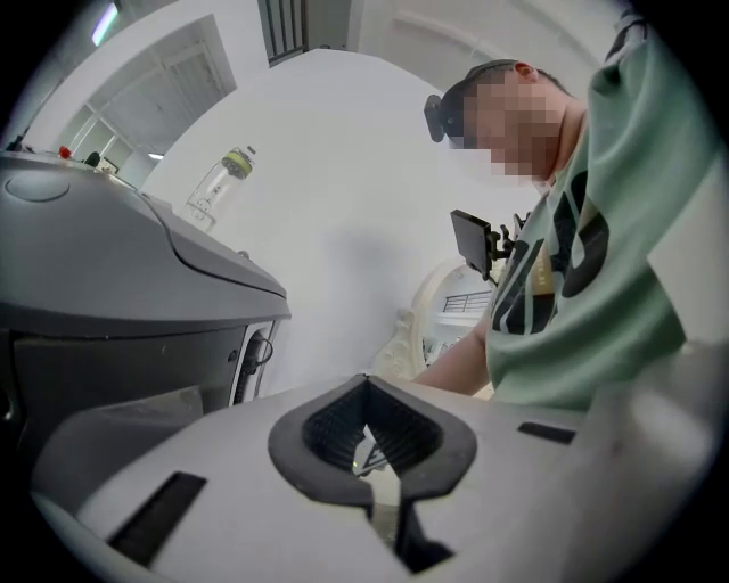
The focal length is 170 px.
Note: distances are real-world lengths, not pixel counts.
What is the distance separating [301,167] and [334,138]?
0.293 metres

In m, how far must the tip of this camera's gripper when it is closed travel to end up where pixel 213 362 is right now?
0.141

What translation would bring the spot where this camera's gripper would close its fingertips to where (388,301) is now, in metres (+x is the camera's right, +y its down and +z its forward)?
(0.090, -0.014, 0.563)

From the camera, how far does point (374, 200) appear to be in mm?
719

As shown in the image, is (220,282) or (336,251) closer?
(220,282)

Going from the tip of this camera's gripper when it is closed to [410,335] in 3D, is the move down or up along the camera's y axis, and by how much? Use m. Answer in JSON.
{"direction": "down", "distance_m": 0.119}

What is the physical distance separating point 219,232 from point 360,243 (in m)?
0.593

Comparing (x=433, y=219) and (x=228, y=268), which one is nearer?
(x=228, y=268)

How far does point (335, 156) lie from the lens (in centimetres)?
72.5

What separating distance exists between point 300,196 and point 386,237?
0.415 m

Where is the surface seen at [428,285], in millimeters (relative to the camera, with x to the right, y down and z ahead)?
(268, -25, 687)

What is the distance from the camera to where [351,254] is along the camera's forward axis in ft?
2.213

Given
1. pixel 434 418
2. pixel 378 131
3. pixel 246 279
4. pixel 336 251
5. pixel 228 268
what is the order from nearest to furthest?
1. pixel 434 418
2. pixel 228 268
3. pixel 246 279
4. pixel 336 251
5. pixel 378 131

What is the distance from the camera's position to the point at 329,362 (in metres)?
0.621

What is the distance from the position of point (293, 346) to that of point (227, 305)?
540 millimetres

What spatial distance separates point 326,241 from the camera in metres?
0.668

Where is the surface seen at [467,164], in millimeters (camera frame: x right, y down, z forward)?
(656, -806, 849)

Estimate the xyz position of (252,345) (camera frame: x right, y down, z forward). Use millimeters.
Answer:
(-148, 72, 200)

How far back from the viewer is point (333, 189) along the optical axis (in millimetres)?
701

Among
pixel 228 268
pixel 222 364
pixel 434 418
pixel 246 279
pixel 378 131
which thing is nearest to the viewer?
pixel 434 418

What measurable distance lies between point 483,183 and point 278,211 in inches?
45.72

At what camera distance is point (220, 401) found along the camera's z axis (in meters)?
0.135

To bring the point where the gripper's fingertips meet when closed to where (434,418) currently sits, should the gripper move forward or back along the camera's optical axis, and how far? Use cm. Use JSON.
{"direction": "back", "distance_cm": 5.1}

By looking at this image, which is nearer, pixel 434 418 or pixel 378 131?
pixel 434 418

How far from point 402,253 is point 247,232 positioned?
632mm

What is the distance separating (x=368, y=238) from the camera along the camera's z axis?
69.2cm

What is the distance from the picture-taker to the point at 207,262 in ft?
0.396
